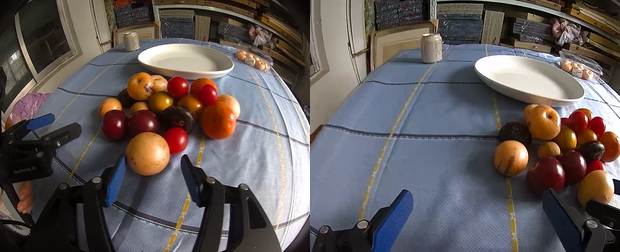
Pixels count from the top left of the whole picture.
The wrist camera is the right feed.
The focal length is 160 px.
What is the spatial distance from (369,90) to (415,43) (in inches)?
43.78

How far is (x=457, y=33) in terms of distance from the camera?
4.142 ft

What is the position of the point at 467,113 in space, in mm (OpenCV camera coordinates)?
(4, -19, 256)

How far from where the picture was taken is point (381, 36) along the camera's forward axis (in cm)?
116.5

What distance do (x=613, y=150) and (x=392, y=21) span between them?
175.9 centimetres

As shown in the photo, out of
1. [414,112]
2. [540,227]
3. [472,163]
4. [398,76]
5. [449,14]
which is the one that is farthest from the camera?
[449,14]

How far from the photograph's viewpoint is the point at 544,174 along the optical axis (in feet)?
0.44

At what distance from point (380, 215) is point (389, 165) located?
0.12 meters

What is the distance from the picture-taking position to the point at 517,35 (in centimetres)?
121.6

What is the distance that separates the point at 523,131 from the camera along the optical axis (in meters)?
0.19

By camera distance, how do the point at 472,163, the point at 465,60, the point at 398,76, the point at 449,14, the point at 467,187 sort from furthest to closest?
the point at 449,14
the point at 465,60
the point at 398,76
the point at 472,163
the point at 467,187

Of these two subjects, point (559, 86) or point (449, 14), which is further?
point (449, 14)

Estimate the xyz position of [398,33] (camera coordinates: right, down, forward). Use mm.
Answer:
(-593, -829, 1159)

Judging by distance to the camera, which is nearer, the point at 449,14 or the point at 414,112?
the point at 414,112

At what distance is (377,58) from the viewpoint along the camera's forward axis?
1.26 meters

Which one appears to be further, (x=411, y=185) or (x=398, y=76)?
(x=398, y=76)

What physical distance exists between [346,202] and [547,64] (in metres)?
0.53

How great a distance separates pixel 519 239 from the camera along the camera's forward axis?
0.369ft

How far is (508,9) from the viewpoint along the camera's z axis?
1147 mm

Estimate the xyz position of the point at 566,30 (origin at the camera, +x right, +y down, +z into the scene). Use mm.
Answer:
(840, -876, 1008)

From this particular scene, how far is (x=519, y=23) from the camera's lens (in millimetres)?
1134

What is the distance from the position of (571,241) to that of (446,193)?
0.412ft

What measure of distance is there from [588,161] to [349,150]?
0.33 m
